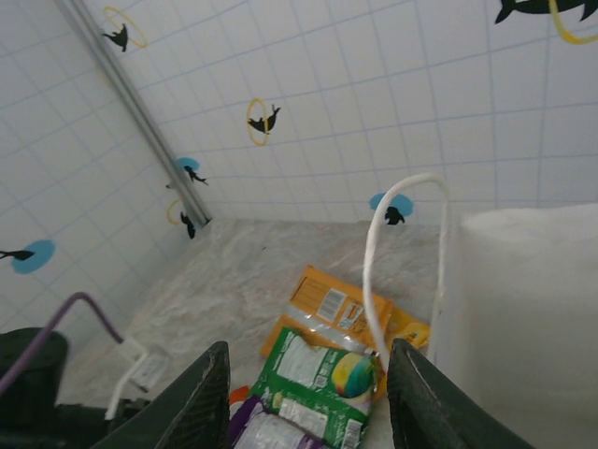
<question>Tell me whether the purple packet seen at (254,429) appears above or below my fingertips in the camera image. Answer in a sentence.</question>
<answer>In the camera image, the purple packet seen at (254,429) is below the fingertips.</answer>
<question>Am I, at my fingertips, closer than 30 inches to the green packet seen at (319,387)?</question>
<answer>Yes.</answer>
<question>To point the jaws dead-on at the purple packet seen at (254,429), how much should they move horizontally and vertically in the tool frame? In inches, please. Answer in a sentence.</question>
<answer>Move 2.3 inches left and 12.5 inches down to align with the purple packet seen at (254,429).</answer>
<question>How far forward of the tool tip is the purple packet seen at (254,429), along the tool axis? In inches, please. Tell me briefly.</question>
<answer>That'd be 7.8 inches.</answer>
